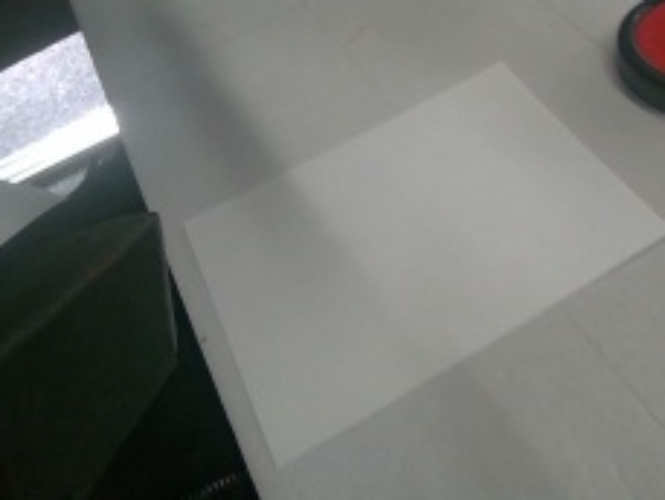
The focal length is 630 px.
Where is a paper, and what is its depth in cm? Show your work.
Position in the image: (381, 263)
Edge pixels: (232, 346), (578, 143)
Apparent size = sqrt((578 - 232)**2 + (346 - 143)**2) = 401 px
Real size ~ 14.6 cm
Depth = focal length * real size / apparent size = 630 * 14.6 / 401 = 22.9 cm
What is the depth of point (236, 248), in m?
0.236
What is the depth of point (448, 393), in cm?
19.3
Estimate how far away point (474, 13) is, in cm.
29.7
